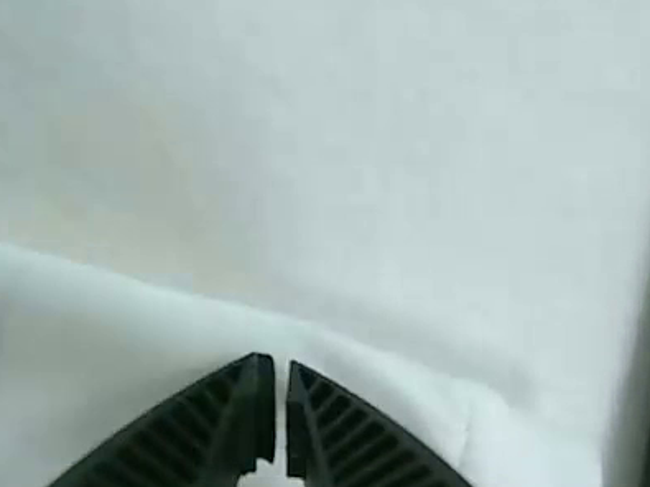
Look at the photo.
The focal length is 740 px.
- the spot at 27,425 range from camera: 5.4 in.
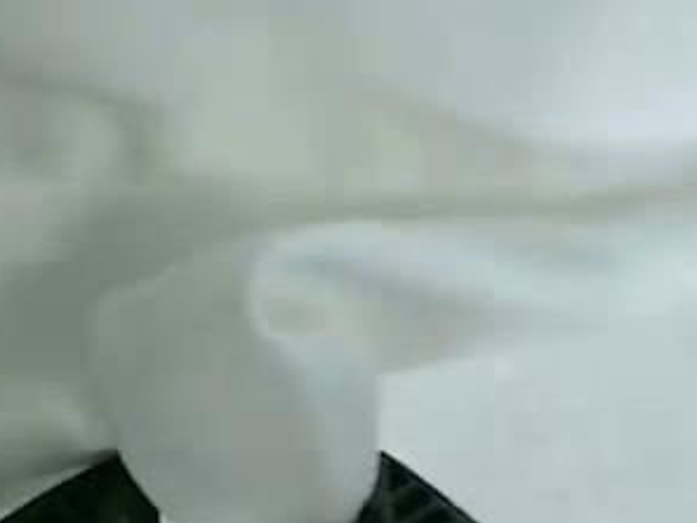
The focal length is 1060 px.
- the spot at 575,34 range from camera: 4.8 in.
